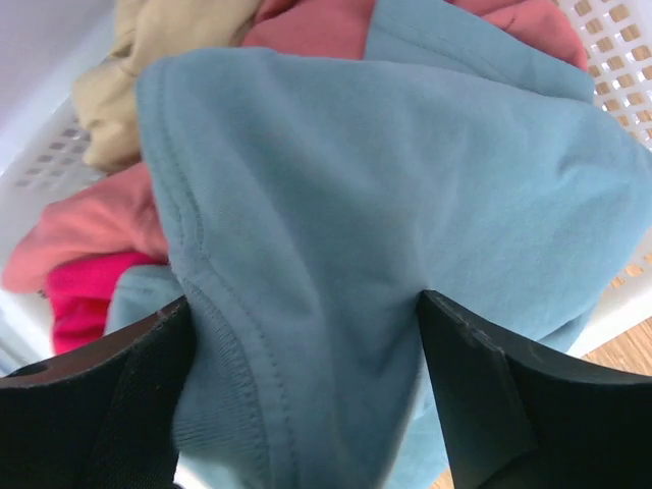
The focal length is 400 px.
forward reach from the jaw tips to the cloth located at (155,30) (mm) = 74
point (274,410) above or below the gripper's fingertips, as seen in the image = below
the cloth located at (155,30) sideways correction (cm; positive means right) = -5.9
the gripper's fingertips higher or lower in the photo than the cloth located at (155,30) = lower
